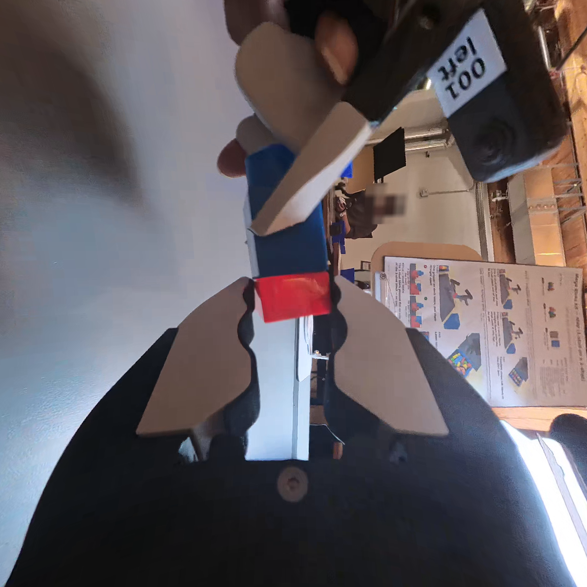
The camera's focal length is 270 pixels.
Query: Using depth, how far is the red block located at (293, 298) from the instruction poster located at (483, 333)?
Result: 558 mm
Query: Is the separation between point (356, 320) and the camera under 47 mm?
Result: no
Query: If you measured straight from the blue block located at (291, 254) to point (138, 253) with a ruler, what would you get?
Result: 79 mm
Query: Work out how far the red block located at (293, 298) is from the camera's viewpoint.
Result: 117 mm
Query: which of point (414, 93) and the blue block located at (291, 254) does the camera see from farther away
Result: point (414, 93)
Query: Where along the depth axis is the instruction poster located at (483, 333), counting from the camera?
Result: 525 mm
